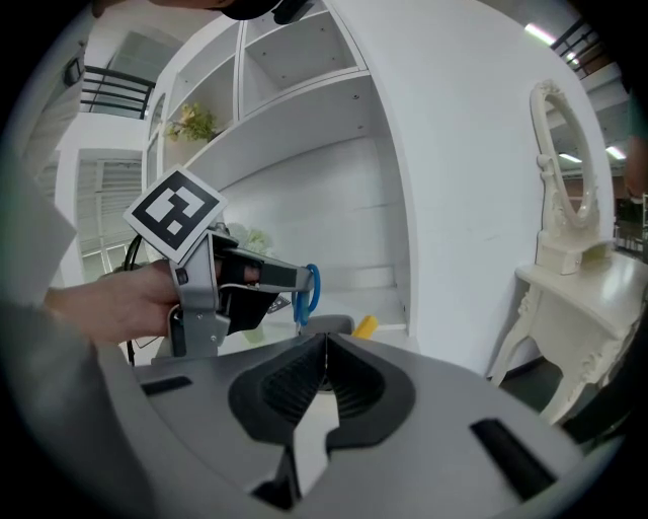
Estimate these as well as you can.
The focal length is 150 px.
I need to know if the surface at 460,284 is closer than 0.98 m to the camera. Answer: yes
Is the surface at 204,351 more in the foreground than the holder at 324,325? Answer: yes
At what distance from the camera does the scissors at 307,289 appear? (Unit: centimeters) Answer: 17.4 cm or so.
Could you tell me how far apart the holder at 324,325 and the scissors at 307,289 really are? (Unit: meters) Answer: I get 0.118 m.
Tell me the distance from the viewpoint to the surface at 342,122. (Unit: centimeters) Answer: 31.9 cm or so.
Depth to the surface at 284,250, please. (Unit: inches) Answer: Around 22.8 in.
